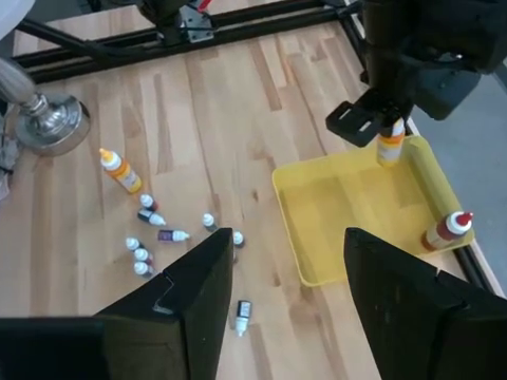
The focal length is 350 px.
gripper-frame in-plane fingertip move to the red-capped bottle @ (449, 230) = 24.2 cm right, 16.0 cm down
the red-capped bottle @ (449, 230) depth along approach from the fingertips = 31.7 cm
